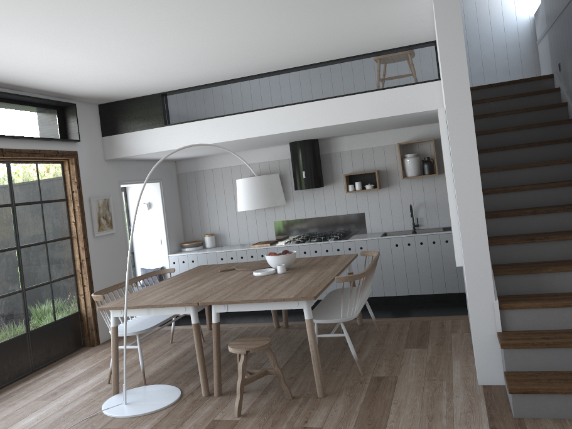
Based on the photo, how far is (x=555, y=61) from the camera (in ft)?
20.1

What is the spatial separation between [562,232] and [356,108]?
93.1 inches

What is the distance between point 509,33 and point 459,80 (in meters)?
3.88

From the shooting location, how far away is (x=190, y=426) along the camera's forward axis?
3.89 m

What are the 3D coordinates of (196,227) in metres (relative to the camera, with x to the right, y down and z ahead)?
(-1.39, 0.19, 8.61)

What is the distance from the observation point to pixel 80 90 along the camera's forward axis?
5.81 metres

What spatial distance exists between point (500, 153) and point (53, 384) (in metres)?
4.76

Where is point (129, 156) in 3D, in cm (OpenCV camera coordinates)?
(-192, -71, 669)

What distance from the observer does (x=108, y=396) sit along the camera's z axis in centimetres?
466

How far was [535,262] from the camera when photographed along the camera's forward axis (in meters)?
4.39

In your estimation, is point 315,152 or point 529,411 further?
point 315,152

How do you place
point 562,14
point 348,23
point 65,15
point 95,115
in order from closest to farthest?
point 65,15 → point 348,23 → point 562,14 → point 95,115

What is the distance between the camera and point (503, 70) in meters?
7.22

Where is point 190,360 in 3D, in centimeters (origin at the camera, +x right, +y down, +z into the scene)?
(-92, 141, 541)

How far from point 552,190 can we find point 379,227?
315 centimetres

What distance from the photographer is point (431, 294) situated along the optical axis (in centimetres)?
717

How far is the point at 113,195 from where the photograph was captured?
6.91 metres

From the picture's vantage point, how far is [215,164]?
844cm

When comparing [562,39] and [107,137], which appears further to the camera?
[107,137]

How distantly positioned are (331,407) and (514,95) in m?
4.05

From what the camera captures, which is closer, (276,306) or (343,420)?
(343,420)

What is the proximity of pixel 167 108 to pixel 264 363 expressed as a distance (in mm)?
3273

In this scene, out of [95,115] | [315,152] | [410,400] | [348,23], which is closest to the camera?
[410,400]
